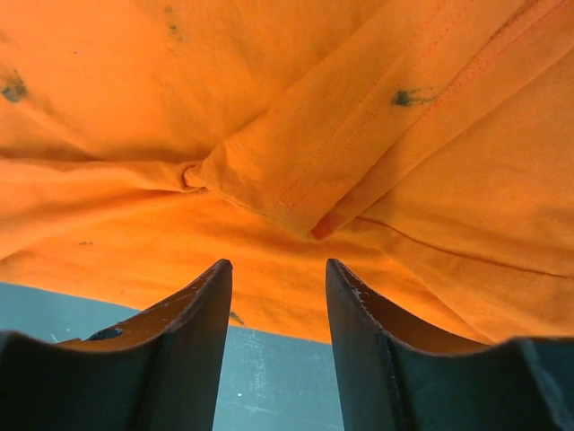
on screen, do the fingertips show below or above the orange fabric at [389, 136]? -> below
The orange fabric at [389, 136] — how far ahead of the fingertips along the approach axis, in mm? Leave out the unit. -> 36
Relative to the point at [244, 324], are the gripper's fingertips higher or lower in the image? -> higher
